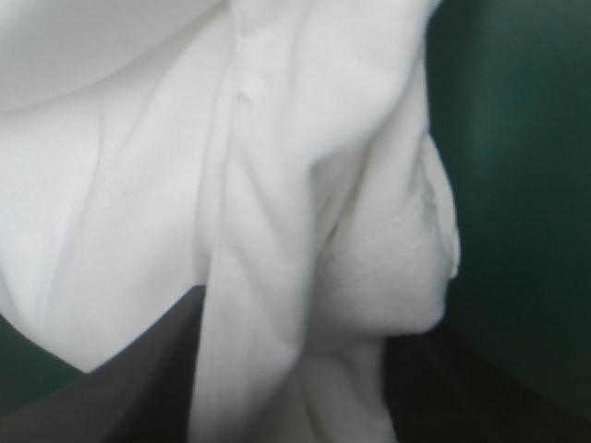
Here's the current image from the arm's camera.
Looking at this photo, what's the depth of the spot at column 441, row 369? -> 8.1 cm
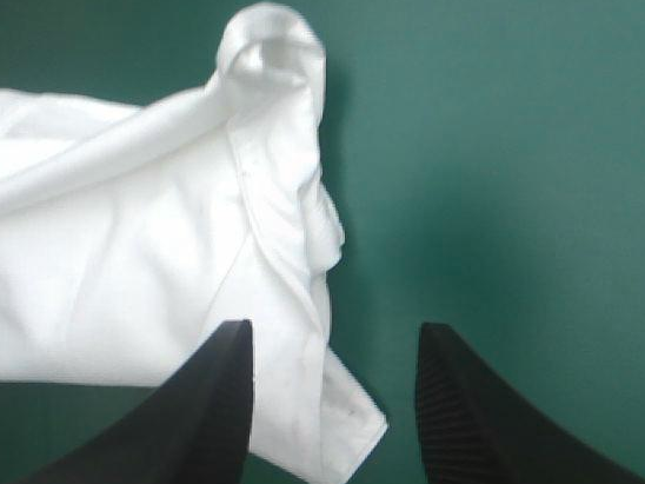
Looking at this photo, what's the depth of the spot at column 285, row 51? -> 23.5 cm
